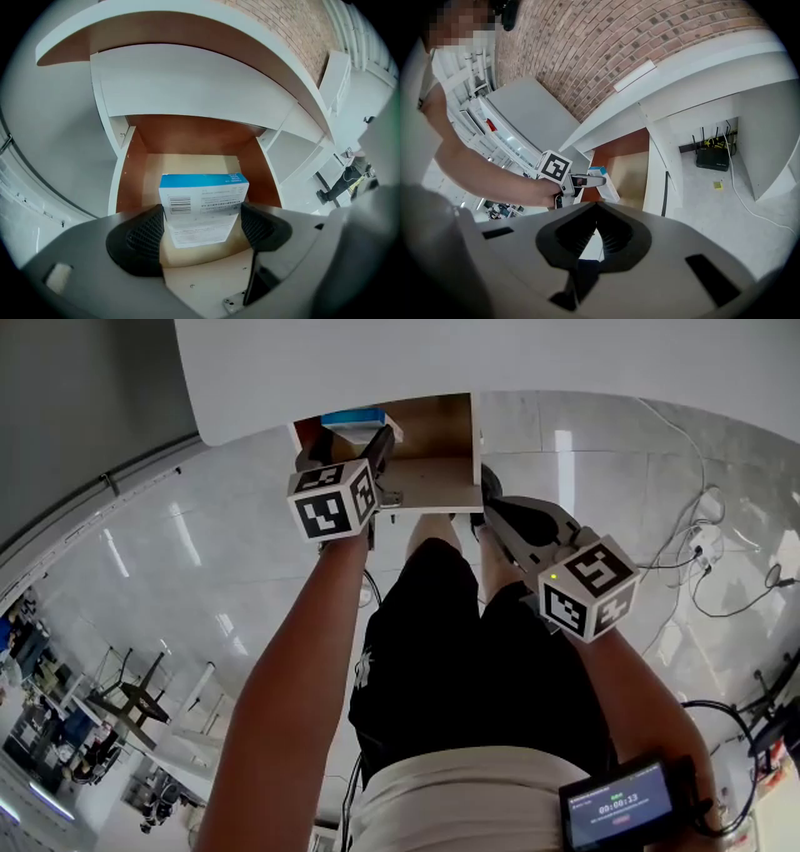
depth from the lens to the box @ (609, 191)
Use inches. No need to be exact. 12 inches
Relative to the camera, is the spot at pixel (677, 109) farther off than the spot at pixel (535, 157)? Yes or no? No
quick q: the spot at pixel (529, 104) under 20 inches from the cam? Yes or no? No
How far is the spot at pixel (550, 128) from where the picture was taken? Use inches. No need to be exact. 29 inches
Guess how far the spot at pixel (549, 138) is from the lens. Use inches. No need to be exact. 29 inches
